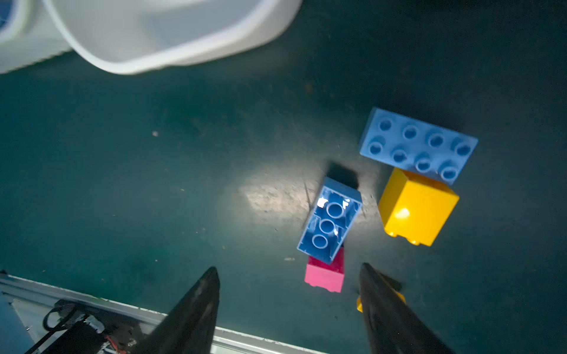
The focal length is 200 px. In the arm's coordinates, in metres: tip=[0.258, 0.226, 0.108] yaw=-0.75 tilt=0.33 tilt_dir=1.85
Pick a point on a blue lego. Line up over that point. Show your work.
Blue lego: at (402, 142)
Spot straight below the gripper: (311, 191)
Gap right in the image ≈ 0.062 m
Gap up in the image ≈ 0.049 m
Image right, in the arm's axes = (cos(yaw), sin(yaw)) = (cos(-0.75), sin(-0.75)) = (0.732, -0.682)
Image up, in the arm's axes = (-sin(yaw), cos(yaw)) = (0.682, 0.732)
Move = gap right × image right + gap up × image up = 0.062 × (0.732, -0.682) + 0.049 × (0.682, 0.732) = (0.079, -0.006) m
Goal = tip + move = (0.258, 0.226) + (0.079, -0.006) = (0.337, 0.220) m
Length of the move = √(0.079² + (-0.006)²) = 0.079 m
Already lined up (within 0.02 m)? 0.079 ≥ 0.02, so no
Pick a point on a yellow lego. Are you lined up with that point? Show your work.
Yellow lego: at (418, 202)
Spot straight below the gripper: (311, 191)
Gap right in the image ≈ 0.074 m
Gap up in the image ≈ 0.014 m, ignoring height (the point only appears below the landing spot because of the viewpoint)
Image right, in the arm's axes = (cos(yaw), sin(yaw)) = (cos(-0.75), sin(-0.75)) = (0.732, -0.682)
Image up, in the arm's axes = (-sin(yaw), cos(yaw)) = (0.682, 0.732)
Move = gap right × image right + gap up × image up = 0.074 × (0.732, -0.682) + 0.014 × (0.682, 0.732) = (0.064, -0.040) m
Goal = tip + move = (0.258, 0.226) + (0.064, -0.040) = (0.322, 0.186) m
Length of the move = √(0.064² + (-0.040)²) = 0.075 m
Lined up (within 0.02 m)? 0.075 ≥ 0.02, so no
